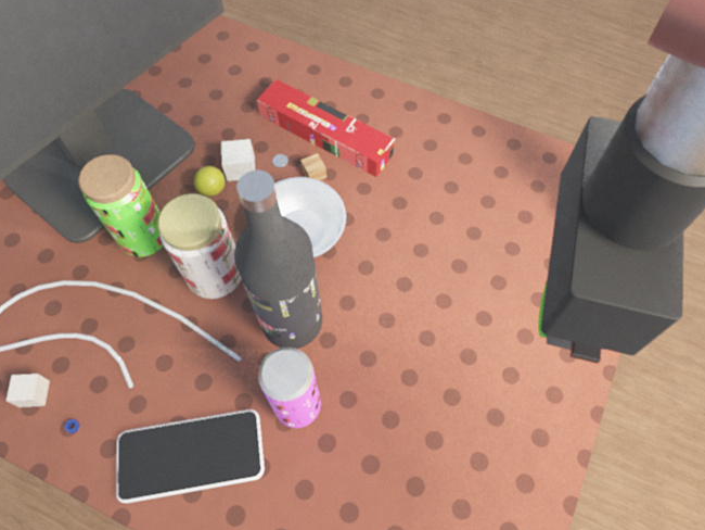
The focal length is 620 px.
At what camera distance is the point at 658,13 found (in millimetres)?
1832

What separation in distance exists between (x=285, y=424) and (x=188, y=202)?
0.881 ft

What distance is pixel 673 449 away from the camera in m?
1.275

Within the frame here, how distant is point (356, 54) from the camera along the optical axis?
69.46 inches

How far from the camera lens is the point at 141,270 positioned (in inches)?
31.52

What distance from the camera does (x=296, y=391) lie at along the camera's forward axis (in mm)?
594

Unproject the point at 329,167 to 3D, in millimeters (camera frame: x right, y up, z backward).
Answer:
(-33, 137, -868)

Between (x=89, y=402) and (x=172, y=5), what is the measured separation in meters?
0.501

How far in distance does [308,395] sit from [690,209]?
1.409 feet

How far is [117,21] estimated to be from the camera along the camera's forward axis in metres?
0.744

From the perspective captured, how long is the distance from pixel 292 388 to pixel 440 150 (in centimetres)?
44.1

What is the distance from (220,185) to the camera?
32.58 inches

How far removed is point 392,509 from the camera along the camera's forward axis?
26.45 inches

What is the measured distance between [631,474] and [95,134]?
1.173m

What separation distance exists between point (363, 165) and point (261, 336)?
0.274 m

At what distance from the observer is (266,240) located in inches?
21.59

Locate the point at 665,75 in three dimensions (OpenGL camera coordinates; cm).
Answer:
(12.3, 7.4, -23.7)

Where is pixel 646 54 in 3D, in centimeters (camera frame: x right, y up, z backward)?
(85.9, 61.2, -175.8)
